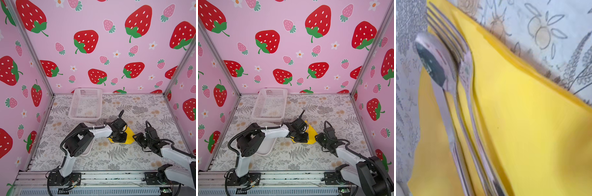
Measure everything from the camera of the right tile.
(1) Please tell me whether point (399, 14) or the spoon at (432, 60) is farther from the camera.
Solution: Point (399, 14).
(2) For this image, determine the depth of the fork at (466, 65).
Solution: 18.1 cm.
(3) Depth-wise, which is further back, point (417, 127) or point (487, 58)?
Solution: Point (417, 127).
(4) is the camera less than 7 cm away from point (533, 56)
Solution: No.
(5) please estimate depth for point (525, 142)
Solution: 13.3 cm.
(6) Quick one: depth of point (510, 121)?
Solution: 14.4 cm.
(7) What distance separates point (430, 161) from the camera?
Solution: 25.8 cm.
